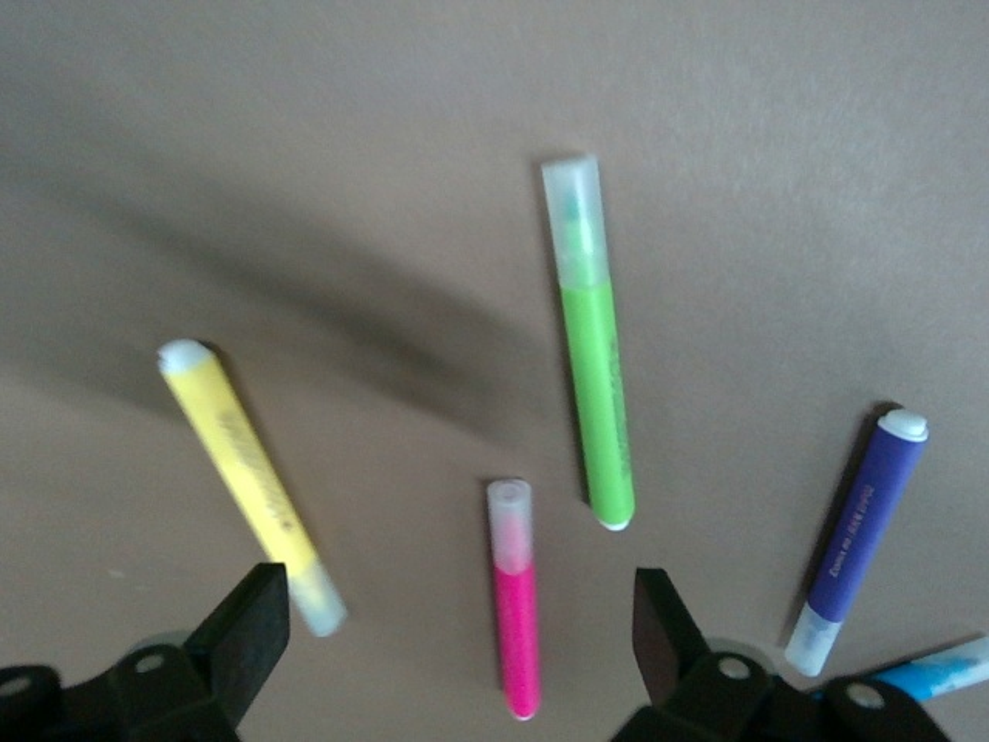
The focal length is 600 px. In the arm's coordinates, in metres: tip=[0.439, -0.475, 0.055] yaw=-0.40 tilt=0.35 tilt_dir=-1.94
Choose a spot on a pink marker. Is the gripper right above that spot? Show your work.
Pink marker: at (515, 622)
Going straight down, the gripper lands at: (468, 476)
Gap right in the image: about 0.017 m
Gap up in the image: about -0.068 m
Image right, in the arm's axes = (cos(yaw), sin(yaw)) = (cos(-0.40), sin(-0.40)) = (0.921, -0.389)
Image up, in the arm's axes = (-sin(yaw), cos(yaw)) = (0.389, 0.921)
Move = gap right * image right + gap up * image up = 0.017 * (0.921, -0.389) + (-0.068) * (0.389, 0.921) = (-0.011, -0.069) m
Goal = tip + move = (0.439, -0.475) + (-0.011, -0.069) = (0.428, -0.544) m
Distance to move = sqrt((-0.011)^2 + (-0.069)^2) = 0.070 m
Lined up (within 0.02 m)? 0.070 >= 0.02, so no
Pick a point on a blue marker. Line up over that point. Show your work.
Blue marker: at (943, 676)
Going straight down, the gripper lands at: (468, 476)
Gap right in the image: about 0.212 m
Gap up in the image: about -0.116 m
Image right, in the arm's axes = (cos(yaw), sin(yaw)) = (cos(-0.40), sin(-0.40)) = (0.921, -0.389)
Image up, in the arm's axes = (-sin(yaw), cos(yaw)) = (0.389, 0.921)
Move = gap right * image right + gap up * image up = 0.212 * (0.921, -0.389) + (-0.116) * (0.389, 0.921) = (0.150, -0.189) m
Goal = tip + move = (0.439, -0.475) + (0.150, -0.189) = (0.589, -0.664) m
Distance to move = sqrt(0.150^2 + (-0.189)^2) = 0.241 m
Already lined up (within 0.02 m)? 0.241 >= 0.02, so no
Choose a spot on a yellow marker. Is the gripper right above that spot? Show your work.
Yellow marker: at (249, 481)
Going straight down, the gripper lands at: (468, 476)
Gap right in the image: about -0.075 m
Gap up in the image: about 0.007 m
Image right, in the arm's axes = (cos(yaw), sin(yaw)) = (cos(-0.40), sin(-0.40)) = (0.921, -0.389)
Image up, in the arm's axes = (-sin(yaw), cos(yaw)) = (0.389, 0.921)
Move = gap right * image right + gap up * image up = -0.075 * (0.921, -0.389) + 0.007 * (0.389, 0.921) = (-0.066, 0.036) m
Goal = tip + move = (0.439, -0.475) + (-0.066, 0.036) = (0.373, -0.439) m
Distance to move = sqrt((-0.066)^2 + 0.036^2) = 0.075 m
Lined up (within 0.02 m)? 0.075 >= 0.02, so no
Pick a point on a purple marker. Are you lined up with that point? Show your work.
Purple marker: at (855, 541)
Going straight down, the gripper lands at: (468, 476)
Gap right in the image: about 0.147 m
Gap up in the image: about -0.028 m
Image right, in the arm's axes = (cos(yaw), sin(yaw)) = (cos(-0.40), sin(-0.40)) = (0.921, -0.389)
Image up, in the arm's axes = (-sin(yaw), cos(yaw)) = (0.389, 0.921)
Move = gap right * image right + gap up * image up = 0.147 * (0.921, -0.389) + (-0.028) * (0.389, 0.921) = (0.124, -0.083) m
Goal = tip + move = (0.439, -0.475) + (0.124, -0.083) = (0.563, -0.558) m
Distance to move = sqrt(0.124^2 + (-0.083)^2) = 0.149 m
Lined up (within 0.02 m)? 0.149 >= 0.02, so no
